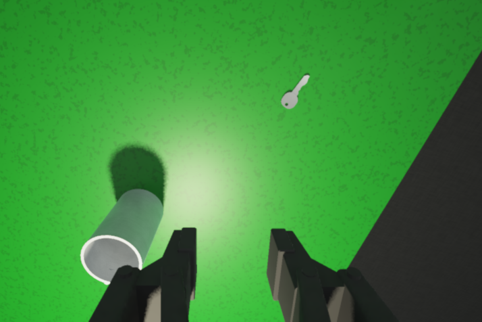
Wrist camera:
To aim the arm at the key, jog it nine centimetres right and five centimetres up.
The fingertips would draw level with the key after a forward move of twenty-three centimetres.
To bring the tool in line with the mug, nudge it left.
